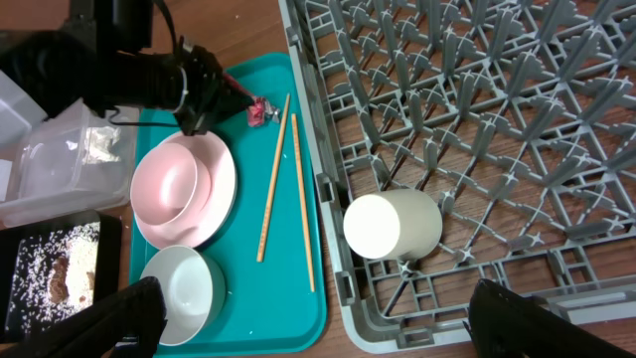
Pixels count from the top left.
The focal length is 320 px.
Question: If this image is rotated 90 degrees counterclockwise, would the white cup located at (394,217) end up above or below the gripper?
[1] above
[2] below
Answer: 1

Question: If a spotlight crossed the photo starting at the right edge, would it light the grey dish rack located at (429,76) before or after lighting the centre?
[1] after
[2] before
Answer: 2

